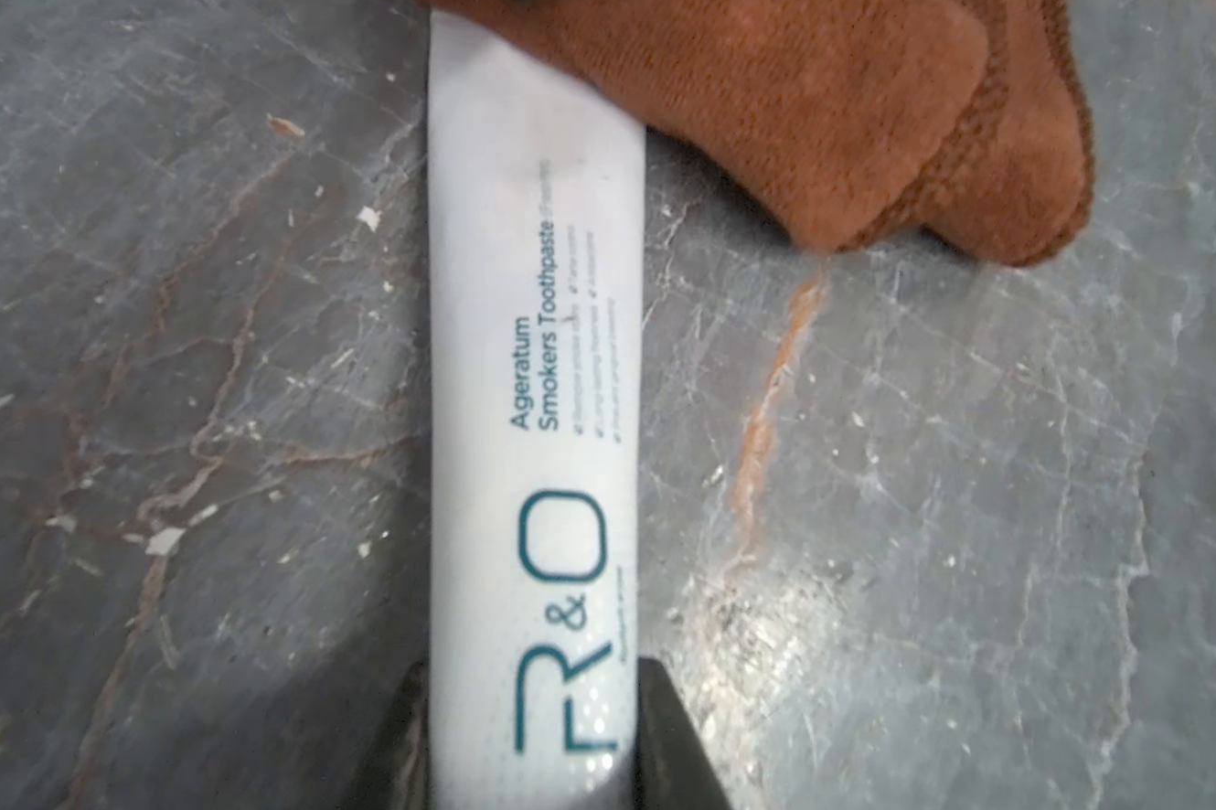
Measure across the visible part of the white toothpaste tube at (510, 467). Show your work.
True span ≈ 3.1 cm
Opposite edges: (433, 466), (636, 469)
Span in pixels = sqrt((636 - 433)^2 + (469 - 466)^2) = 203 px
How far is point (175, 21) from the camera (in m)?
0.125
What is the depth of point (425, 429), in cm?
11.0
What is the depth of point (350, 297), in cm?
11.5
